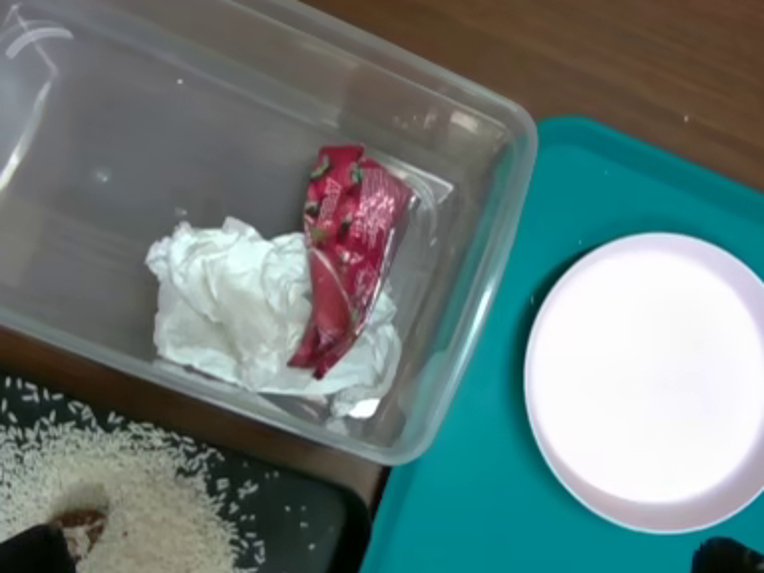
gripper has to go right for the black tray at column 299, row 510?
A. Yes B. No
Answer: B. No
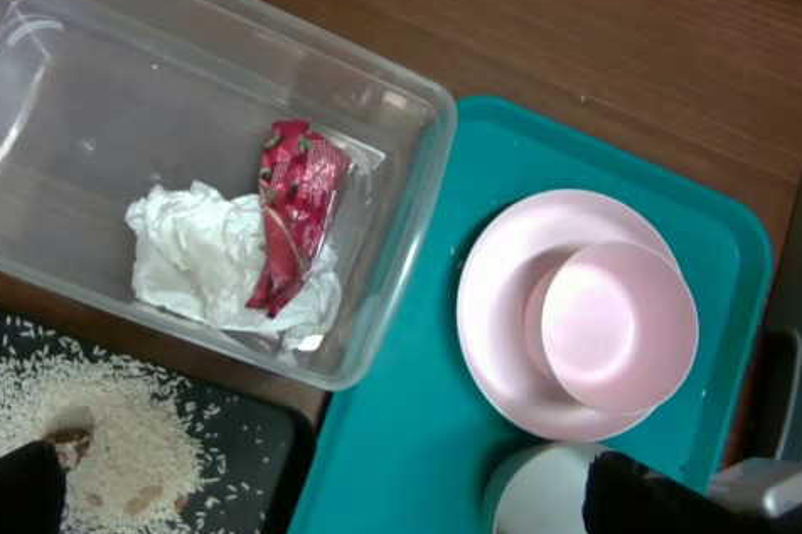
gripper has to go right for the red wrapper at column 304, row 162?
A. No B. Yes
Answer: A. No
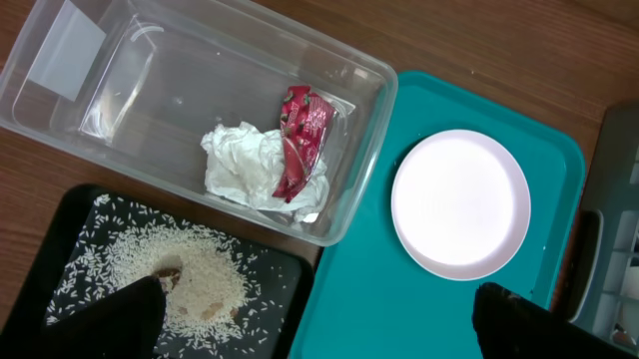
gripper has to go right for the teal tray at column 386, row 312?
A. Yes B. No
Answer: A. Yes
